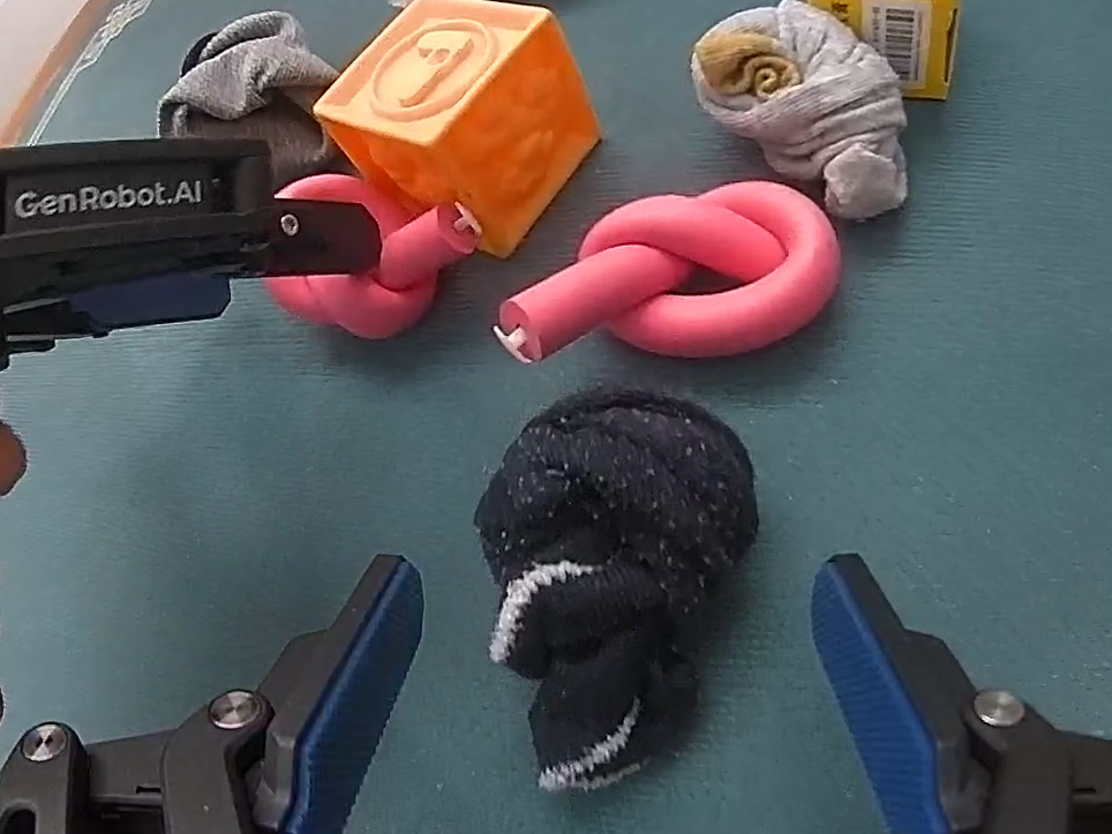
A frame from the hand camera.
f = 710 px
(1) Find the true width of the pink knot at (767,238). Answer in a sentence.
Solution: In reality, the pink knot at (767,238) is 4.0 cm wide.
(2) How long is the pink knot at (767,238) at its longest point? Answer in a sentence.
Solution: The span of the pink knot at (767,238) along its longest direction is 7.9 cm.
